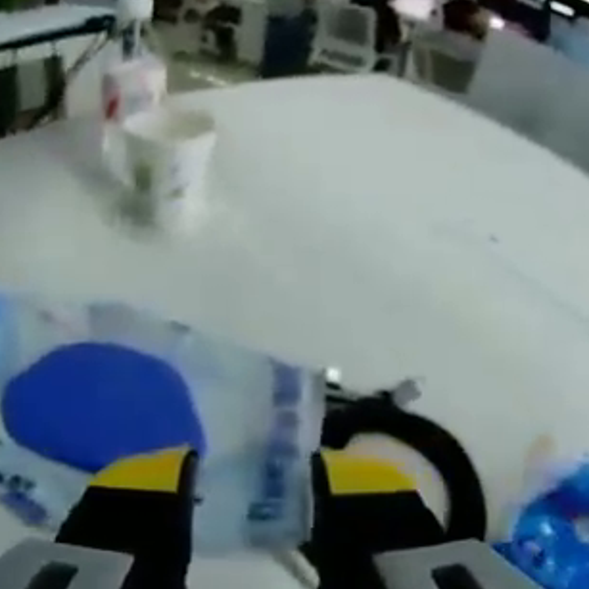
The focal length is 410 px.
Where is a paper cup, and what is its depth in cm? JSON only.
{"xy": [171, 142], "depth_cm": 27.0}
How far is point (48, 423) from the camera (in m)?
0.177
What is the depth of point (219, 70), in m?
3.685
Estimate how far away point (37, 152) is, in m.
0.423
